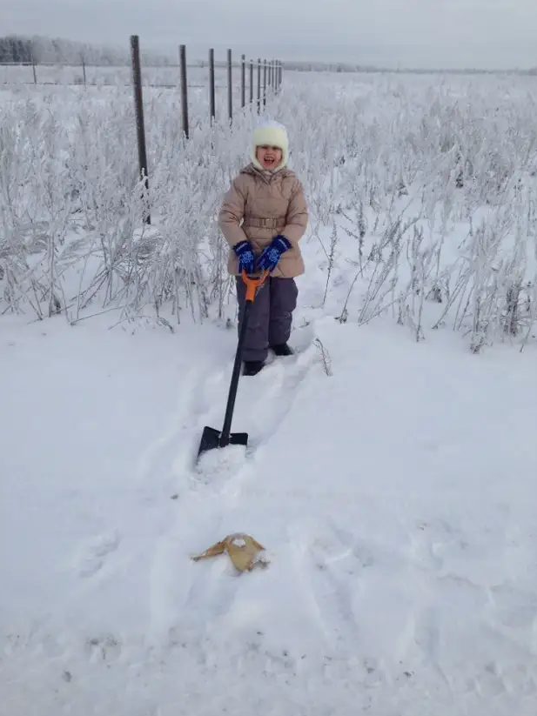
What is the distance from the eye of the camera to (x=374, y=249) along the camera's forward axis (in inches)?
130

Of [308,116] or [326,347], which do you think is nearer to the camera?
[326,347]

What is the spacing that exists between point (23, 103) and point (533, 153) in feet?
20.7

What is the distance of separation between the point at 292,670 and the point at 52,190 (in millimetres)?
2782

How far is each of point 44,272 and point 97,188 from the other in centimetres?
91

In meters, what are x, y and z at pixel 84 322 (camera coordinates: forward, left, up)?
(3.03, 1.04, 0.20)

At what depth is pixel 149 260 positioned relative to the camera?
3.16m

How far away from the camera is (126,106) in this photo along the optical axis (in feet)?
21.0

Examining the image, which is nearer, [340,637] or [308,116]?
[340,637]

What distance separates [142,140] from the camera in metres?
4.32

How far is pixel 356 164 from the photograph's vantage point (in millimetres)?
5964

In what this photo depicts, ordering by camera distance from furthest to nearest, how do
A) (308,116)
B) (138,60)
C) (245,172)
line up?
1. (308,116)
2. (138,60)
3. (245,172)

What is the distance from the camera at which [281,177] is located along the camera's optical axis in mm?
2471

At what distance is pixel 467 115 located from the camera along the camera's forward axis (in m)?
7.18

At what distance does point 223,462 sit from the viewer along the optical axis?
6.66ft

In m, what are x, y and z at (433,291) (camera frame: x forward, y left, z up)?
(3.48, -1.08, 0.43)

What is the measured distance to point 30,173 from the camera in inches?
144

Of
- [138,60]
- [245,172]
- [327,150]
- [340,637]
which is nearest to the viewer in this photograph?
[340,637]

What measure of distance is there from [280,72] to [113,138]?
65.9 feet

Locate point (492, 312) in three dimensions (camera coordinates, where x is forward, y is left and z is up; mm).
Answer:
(2884, -1207, 244)

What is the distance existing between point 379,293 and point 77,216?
110 inches

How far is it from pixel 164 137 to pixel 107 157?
2.13m

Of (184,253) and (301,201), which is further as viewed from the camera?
(184,253)
